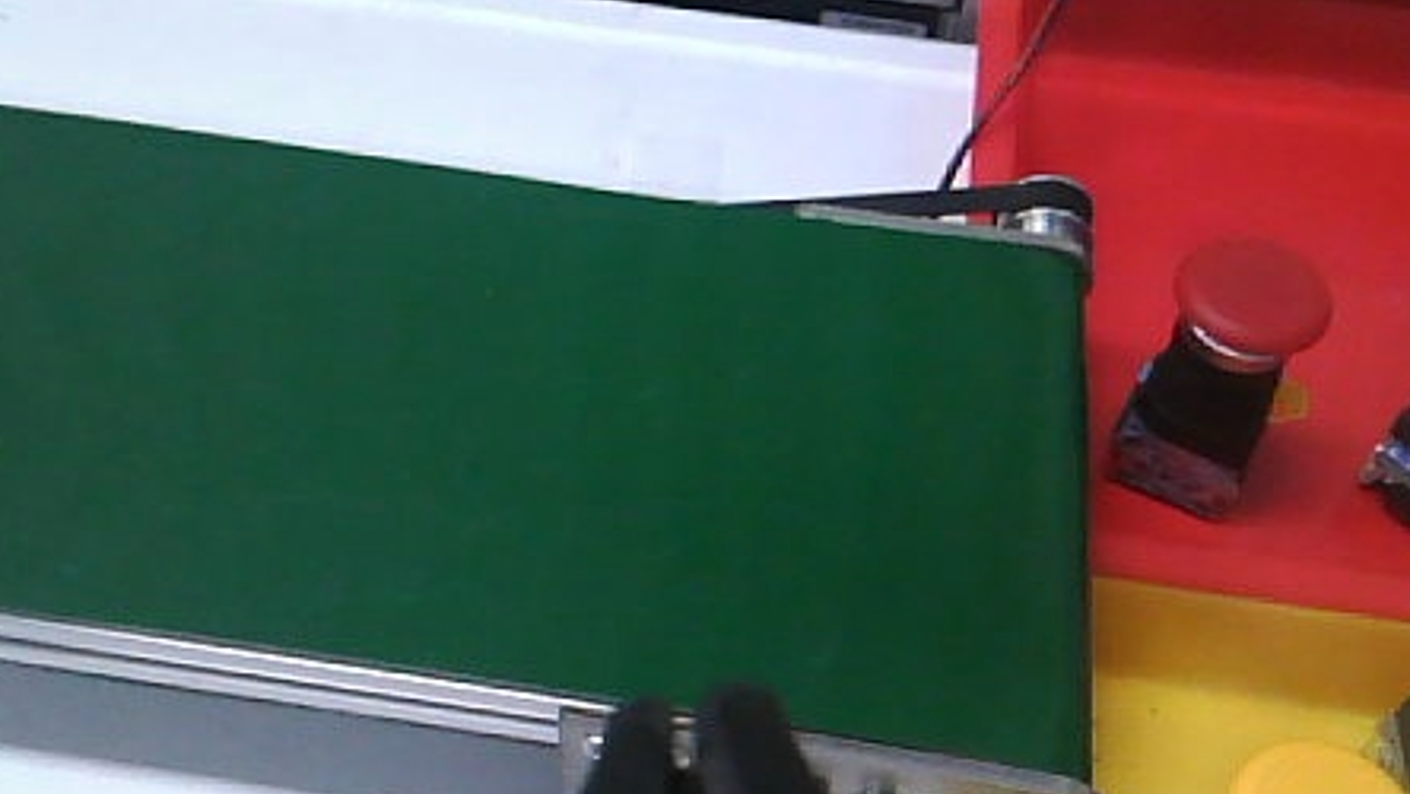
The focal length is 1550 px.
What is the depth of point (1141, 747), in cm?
39.3
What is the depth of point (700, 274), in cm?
39.8
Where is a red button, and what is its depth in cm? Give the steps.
Location: (1249, 293)
Opposite edges: (1183, 261), (1322, 330)
Size in pixels = sqrt((1322 - 1183)^2 + (330 - 261)^2) = 155 px
Real size: about 3.7 cm
Distance from the camera = focal length * real size / size in pixels = 1550 * 3.7 / 155 = 37.0 cm
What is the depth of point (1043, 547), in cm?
34.9
